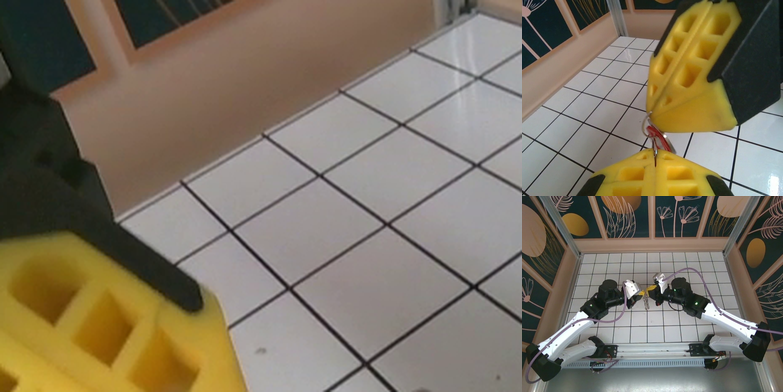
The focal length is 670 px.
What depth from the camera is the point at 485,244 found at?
1.666 ft

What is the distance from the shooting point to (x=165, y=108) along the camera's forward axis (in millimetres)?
720

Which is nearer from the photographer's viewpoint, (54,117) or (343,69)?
(54,117)

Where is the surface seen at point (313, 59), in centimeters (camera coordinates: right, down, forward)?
(6.2, -15.6, 78.8)

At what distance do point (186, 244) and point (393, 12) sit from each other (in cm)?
41.2

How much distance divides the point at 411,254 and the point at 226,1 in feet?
1.140

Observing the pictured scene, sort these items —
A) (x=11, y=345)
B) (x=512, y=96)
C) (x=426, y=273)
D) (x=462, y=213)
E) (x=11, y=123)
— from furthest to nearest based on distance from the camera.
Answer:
(x=512, y=96) > (x=462, y=213) > (x=426, y=273) > (x=11, y=123) > (x=11, y=345)

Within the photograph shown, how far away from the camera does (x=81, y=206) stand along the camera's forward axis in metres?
0.116

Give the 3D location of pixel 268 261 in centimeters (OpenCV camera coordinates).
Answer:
(0.7, 5.6, 55.7)

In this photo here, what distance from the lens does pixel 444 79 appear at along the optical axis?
27.53 inches

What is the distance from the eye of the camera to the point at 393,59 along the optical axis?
2.481 feet

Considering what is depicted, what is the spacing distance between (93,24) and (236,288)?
0.296 metres

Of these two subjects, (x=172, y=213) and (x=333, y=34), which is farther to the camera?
(x=333, y=34)

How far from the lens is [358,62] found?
2.696ft

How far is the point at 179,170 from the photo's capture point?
750mm

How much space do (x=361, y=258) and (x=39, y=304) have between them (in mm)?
438

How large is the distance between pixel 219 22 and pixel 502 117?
0.302m

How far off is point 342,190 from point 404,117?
0.392ft

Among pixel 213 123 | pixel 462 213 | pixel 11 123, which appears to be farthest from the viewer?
pixel 213 123

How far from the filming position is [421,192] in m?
0.574

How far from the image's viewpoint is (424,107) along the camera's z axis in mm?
671

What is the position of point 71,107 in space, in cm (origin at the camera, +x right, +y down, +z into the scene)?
(-18.7, -8.7, 67.3)

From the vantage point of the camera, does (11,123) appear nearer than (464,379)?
Yes
